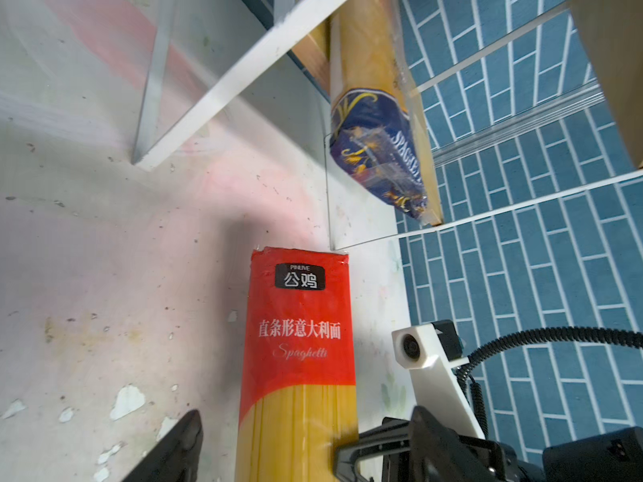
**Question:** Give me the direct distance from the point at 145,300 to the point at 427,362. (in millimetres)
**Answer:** Around 220 millimetres.

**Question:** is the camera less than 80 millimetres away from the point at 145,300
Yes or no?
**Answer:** No

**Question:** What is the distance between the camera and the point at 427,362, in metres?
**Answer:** Somewhere near 0.208 metres.

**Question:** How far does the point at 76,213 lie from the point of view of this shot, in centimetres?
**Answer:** 17.3 centimetres, roughly.

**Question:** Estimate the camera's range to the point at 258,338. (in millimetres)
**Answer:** Roughly 184 millimetres from the viewpoint.

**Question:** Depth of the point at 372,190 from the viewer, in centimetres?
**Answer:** The depth is 15.9 centimetres.

